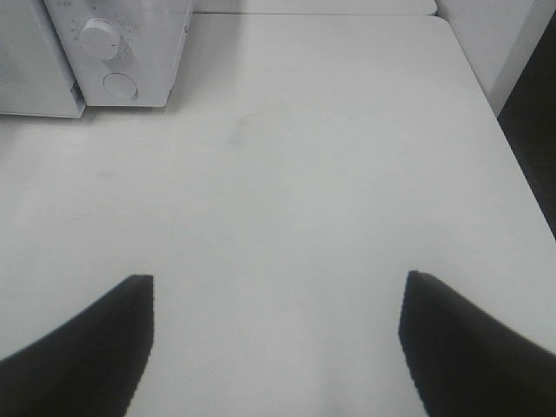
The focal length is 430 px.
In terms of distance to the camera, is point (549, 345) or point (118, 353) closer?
point (118, 353)

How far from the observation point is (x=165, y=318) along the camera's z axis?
0.36 metres

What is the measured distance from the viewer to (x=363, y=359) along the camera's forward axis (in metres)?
0.34

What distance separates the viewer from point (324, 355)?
34.1 cm

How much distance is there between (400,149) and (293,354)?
0.26 meters

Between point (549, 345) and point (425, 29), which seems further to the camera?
point (425, 29)

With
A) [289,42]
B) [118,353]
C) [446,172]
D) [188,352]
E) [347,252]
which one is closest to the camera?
[118,353]

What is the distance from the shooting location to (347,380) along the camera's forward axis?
330 millimetres

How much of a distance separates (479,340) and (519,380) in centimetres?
1.4

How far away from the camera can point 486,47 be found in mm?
581

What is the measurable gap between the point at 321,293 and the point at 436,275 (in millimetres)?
106

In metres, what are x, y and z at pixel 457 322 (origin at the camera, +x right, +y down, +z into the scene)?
(0.037, 0.027, 0.090)

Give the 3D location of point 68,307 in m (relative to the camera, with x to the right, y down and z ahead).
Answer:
(-0.176, 0.098, 0.368)

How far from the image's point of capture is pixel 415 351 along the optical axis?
11.1 centimetres

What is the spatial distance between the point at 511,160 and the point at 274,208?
0.891 ft

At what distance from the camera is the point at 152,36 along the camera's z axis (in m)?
0.45

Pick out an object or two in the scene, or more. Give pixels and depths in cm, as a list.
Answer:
- microwave [131,52]: 45.4 cm

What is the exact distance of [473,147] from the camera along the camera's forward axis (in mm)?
498
